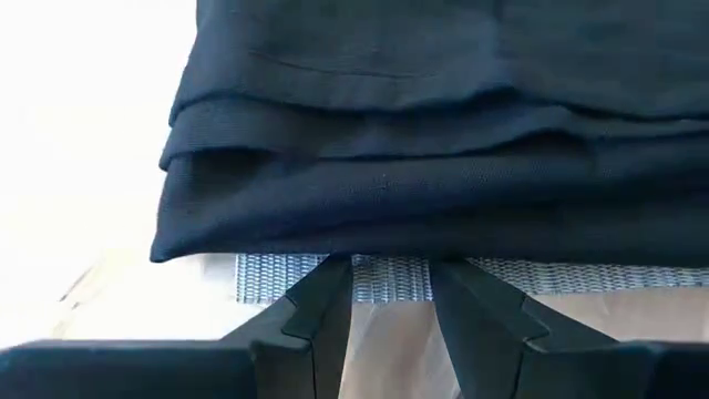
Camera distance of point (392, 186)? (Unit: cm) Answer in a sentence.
The z-distance from the camera to point (392, 186) is 9.2 centimeters.
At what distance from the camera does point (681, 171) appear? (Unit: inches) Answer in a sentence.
In this image, the depth of point (681, 171) is roughly 3.8 inches.
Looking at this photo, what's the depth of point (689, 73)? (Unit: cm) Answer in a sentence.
Relative to the camera, point (689, 73) sits at a depth of 10.6 centimeters.
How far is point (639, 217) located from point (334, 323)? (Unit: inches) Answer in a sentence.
The distance separating point (639, 217) and point (334, 323) is roughly 3.5 inches.
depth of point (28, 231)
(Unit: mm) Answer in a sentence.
Measured from the camera, point (28, 231) is 118 millimeters away.
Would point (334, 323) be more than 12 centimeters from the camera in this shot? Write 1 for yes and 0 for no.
0
